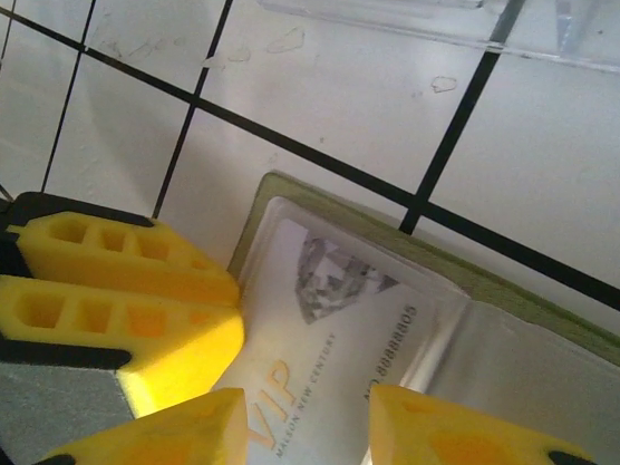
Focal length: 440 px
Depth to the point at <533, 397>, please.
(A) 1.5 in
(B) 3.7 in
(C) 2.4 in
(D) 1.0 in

B

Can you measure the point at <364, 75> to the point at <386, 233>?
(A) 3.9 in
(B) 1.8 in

B

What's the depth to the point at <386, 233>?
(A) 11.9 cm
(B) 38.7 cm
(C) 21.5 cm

A

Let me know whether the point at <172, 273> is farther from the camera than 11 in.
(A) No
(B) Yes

A

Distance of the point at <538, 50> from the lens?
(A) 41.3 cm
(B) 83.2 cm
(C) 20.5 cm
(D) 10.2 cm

D

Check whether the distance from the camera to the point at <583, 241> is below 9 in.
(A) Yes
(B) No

A

